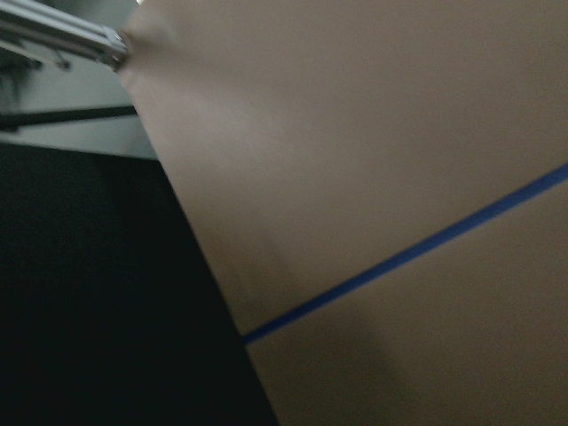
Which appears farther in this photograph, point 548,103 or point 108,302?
point 108,302

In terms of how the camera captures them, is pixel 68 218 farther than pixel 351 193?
Yes

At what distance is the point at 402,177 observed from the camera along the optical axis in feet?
1.073

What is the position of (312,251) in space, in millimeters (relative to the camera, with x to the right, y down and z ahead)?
(25, 32, 364)

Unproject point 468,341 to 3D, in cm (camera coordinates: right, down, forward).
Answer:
(13.7, 9.4, 30.8)

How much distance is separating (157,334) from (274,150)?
20.0 cm

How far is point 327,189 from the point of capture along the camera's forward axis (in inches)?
14.05

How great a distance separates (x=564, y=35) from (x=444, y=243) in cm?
16.1

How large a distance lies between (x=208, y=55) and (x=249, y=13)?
5.8cm

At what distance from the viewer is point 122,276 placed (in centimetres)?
38.7

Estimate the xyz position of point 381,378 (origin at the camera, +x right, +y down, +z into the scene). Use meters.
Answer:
(0.079, 0.134, 0.338)

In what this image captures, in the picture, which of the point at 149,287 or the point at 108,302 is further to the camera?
the point at 149,287

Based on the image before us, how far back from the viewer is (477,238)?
30.3 cm

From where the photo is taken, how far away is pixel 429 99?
31.5 centimetres

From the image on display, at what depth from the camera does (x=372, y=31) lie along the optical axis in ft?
1.093

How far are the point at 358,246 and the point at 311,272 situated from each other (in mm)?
49

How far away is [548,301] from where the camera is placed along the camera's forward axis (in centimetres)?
28.3

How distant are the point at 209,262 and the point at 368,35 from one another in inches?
9.96

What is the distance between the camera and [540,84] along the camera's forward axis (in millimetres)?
281

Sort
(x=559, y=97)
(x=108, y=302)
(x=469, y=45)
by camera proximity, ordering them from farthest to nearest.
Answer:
(x=108, y=302) > (x=469, y=45) > (x=559, y=97)

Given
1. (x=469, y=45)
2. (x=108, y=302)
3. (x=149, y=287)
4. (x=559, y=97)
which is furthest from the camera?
(x=149, y=287)

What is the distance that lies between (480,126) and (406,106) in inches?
2.23

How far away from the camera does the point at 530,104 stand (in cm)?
28.4
